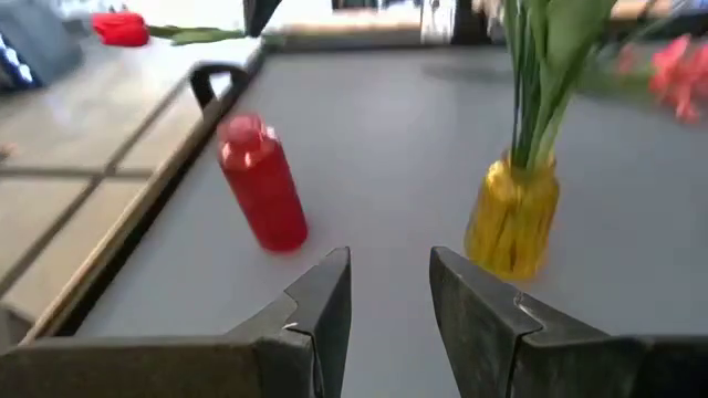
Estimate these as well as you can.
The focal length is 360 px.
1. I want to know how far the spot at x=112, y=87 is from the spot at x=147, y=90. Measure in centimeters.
32 centimeters
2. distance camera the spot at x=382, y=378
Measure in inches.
10 inches
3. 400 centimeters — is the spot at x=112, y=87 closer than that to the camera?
Yes
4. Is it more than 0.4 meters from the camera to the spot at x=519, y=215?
No
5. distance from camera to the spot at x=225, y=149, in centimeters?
28 centimeters
